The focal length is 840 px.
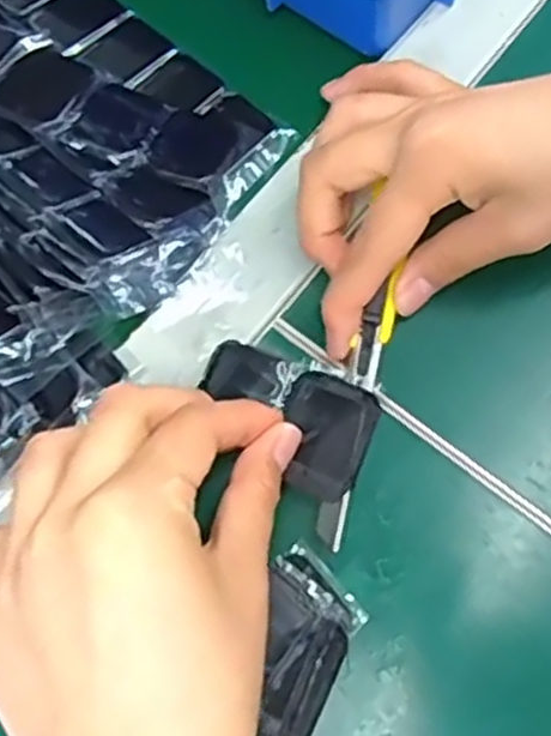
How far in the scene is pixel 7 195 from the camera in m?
0.327

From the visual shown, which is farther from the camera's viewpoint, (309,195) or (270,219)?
(270,219)

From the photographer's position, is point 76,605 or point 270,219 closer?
point 76,605

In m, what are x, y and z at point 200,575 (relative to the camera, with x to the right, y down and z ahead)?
(-0.019, 0.054, 0.242)

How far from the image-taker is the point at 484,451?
306mm

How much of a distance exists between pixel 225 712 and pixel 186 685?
0.014 m

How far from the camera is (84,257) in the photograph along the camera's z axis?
1.029ft

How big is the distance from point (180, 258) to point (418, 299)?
0.094 metres

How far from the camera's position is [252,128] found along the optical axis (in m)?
0.357

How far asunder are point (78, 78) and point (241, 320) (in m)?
0.127

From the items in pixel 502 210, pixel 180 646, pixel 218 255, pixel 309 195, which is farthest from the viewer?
pixel 218 255

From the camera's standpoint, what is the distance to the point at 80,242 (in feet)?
1.040

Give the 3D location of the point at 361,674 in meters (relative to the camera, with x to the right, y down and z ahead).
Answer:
(0.029, 0.098, 0.292)

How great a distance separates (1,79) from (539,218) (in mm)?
223

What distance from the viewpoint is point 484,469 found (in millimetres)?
304

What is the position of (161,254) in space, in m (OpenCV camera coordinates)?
(-0.043, -0.044, 0.324)

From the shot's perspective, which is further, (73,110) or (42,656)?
(73,110)

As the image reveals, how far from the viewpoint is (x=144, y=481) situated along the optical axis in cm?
23.9

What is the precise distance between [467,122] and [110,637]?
0.594 ft

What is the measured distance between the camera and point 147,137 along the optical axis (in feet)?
1.136

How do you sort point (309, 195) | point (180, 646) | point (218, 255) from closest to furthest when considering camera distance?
point (180, 646)
point (309, 195)
point (218, 255)

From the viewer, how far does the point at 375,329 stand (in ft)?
1.034

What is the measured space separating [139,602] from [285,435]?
0.282 ft
